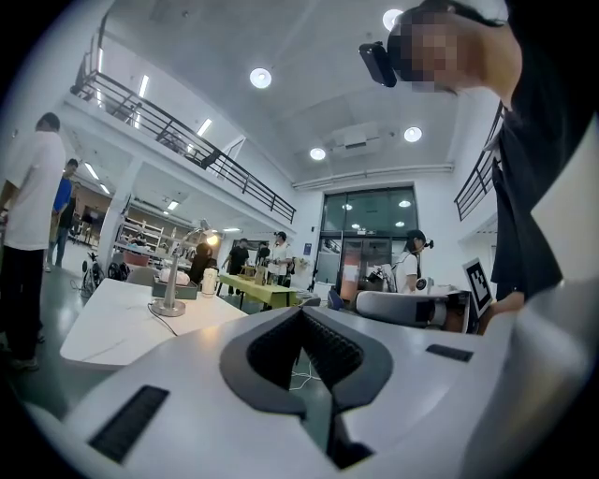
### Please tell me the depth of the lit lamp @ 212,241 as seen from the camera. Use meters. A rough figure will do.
~0.6 m

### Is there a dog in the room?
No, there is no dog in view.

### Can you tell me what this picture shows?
It is a fisheye view from a gripper of a large, bright indoor workspace with white tables, a lit desk lamp, a railed upper level and several people standing around.

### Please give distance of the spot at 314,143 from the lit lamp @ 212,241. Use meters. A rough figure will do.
~5.6 m

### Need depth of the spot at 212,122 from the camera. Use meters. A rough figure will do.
~3.7 m

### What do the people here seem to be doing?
It isn't certain, but someone wearing a head-mounted device beside the gripper seems to be recording or testing a handheld gripper or robot.

